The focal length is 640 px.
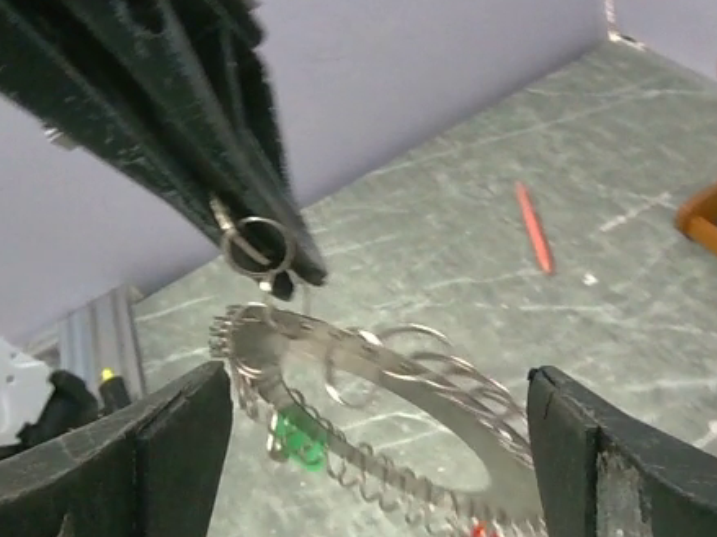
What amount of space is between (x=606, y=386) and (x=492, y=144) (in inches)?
14.45

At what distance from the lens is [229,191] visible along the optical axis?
172 mm

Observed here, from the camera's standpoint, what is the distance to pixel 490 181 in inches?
28.56

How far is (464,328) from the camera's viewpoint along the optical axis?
23.37 inches

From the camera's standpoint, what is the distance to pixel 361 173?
0.86 meters

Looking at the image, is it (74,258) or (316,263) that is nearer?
(316,263)

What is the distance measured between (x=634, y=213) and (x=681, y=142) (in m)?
0.12

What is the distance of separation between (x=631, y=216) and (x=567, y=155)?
12.5cm

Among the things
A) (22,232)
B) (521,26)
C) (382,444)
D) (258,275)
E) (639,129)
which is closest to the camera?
(258,275)

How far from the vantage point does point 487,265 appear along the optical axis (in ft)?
2.10

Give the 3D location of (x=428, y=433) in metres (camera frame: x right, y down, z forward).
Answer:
(0.059, 0.139, 0.531)

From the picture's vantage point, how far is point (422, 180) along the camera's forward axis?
771 mm

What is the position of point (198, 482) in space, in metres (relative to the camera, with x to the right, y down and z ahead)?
(-0.031, 0.042, 0.127)

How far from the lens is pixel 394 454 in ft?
1.73

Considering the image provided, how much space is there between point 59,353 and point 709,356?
691mm

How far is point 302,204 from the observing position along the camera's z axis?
0.85 metres

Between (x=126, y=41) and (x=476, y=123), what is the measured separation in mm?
707

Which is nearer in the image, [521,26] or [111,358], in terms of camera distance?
[111,358]

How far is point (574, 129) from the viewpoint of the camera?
0.74 m

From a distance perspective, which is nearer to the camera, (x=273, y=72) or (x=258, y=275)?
(x=258, y=275)

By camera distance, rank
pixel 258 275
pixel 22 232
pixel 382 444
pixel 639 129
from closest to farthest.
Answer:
pixel 258 275 → pixel 382 444 → pixel 639 129 → pixel 22 232

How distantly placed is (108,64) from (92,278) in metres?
0.70

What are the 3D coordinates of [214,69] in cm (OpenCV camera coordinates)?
(-4.0, -5.6, 18.7)
